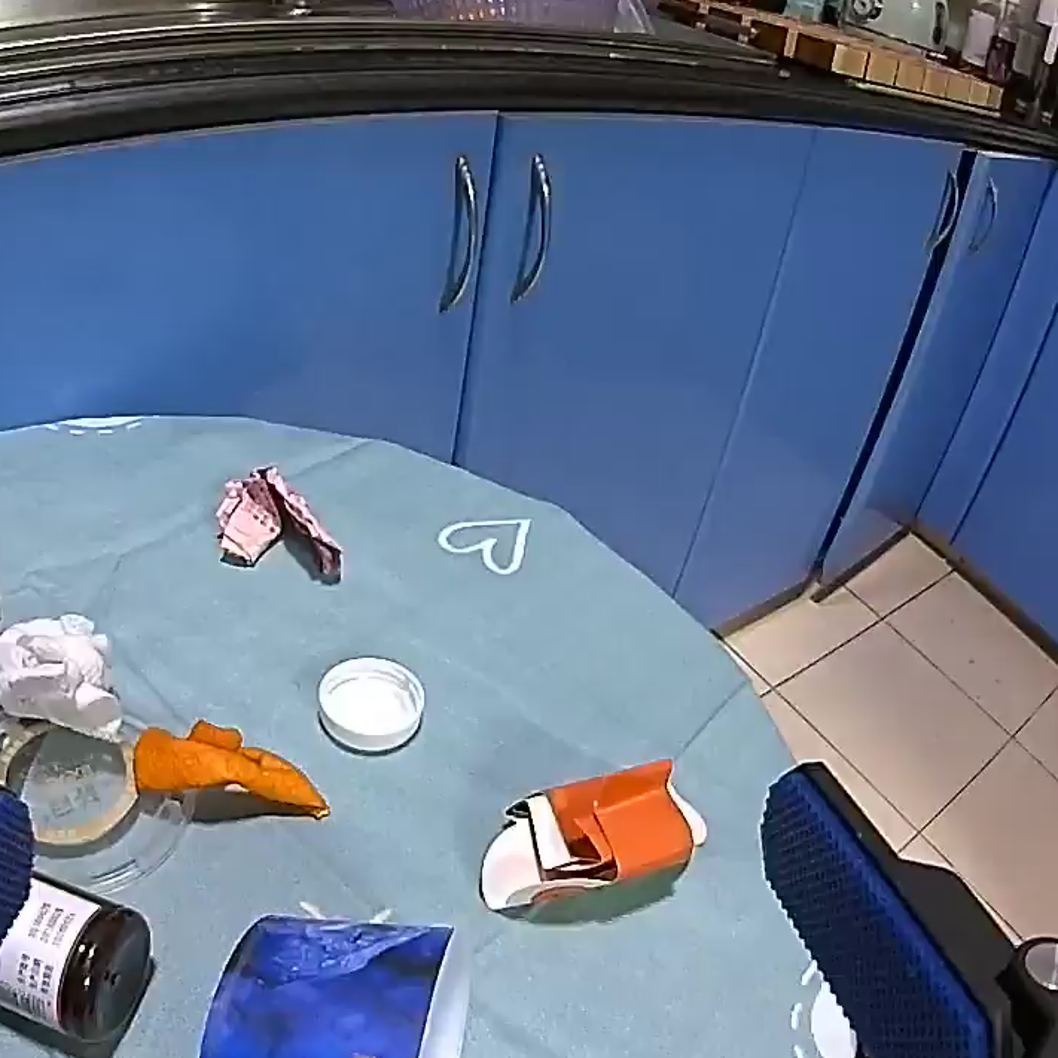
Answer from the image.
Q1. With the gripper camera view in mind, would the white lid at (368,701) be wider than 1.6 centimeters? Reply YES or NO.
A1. YES

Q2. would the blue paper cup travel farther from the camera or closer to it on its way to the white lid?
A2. farther

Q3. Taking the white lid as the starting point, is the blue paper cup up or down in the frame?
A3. down

